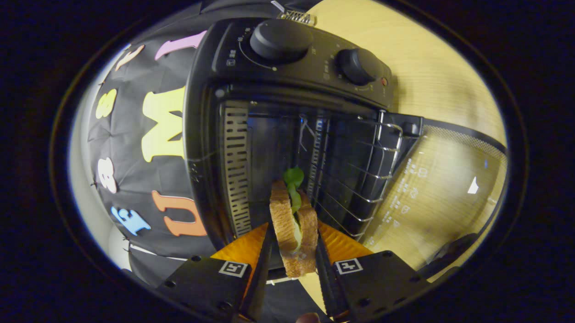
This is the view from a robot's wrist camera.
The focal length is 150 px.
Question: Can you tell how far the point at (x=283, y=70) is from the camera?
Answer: 71 mm

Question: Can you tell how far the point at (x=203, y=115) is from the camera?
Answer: 74 mm

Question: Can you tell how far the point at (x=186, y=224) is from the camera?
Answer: 588 mm

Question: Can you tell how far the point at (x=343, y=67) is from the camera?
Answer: 78 mm

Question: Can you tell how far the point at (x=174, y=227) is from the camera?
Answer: 580 mm

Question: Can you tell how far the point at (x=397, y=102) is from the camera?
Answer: 120 mm

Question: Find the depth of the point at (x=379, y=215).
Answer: 155 mm

